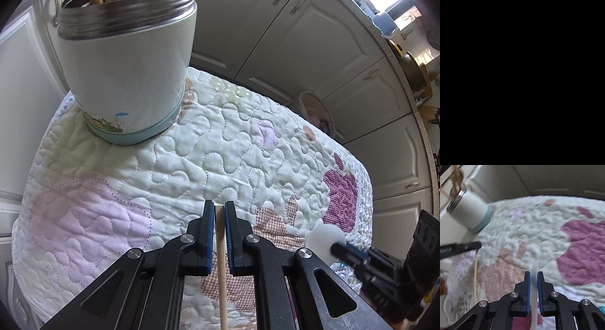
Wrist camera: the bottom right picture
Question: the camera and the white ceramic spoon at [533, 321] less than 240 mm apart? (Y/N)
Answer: Y.

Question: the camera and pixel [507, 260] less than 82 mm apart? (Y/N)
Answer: N.

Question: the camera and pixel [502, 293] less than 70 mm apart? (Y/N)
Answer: N.

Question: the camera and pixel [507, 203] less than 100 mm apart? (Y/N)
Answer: N.

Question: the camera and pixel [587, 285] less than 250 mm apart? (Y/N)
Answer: Y.

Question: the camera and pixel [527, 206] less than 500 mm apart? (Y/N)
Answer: Y.

